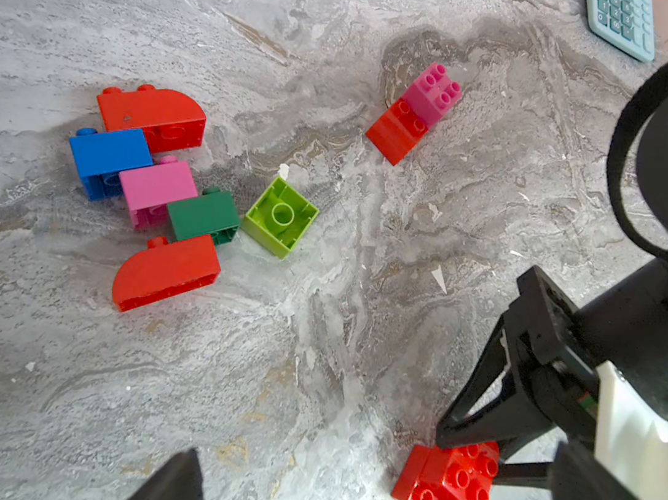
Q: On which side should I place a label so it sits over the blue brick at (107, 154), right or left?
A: left
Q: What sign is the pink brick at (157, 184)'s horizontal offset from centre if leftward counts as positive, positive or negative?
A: positive
